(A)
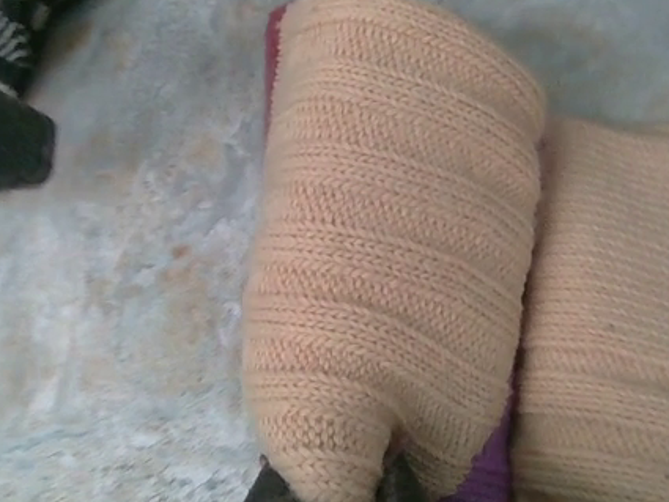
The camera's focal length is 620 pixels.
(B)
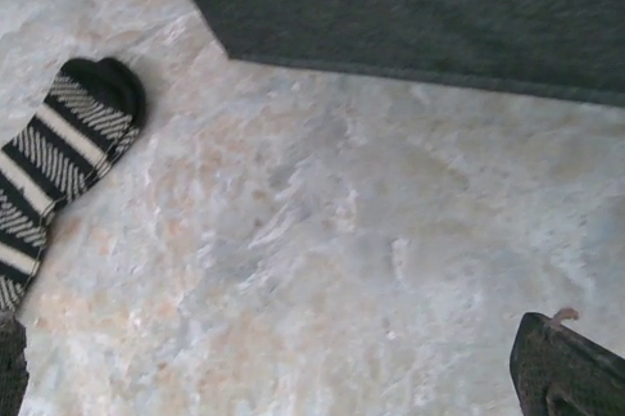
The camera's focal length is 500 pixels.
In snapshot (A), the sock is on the right.
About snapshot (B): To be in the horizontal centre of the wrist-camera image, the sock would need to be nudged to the right.
